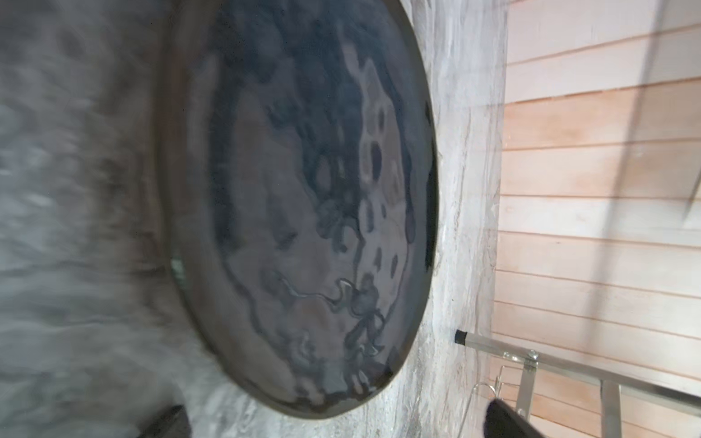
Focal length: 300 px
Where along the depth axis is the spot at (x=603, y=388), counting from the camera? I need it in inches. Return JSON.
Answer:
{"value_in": 11.3}
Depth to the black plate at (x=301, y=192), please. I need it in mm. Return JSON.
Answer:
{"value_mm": 109}
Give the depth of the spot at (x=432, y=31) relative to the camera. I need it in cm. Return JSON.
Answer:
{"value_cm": 22.9}
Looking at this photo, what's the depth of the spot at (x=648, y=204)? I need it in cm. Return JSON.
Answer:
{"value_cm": 45.0}
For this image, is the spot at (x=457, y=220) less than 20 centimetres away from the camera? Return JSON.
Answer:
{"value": false}
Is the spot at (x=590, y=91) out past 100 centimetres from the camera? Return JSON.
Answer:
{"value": false}
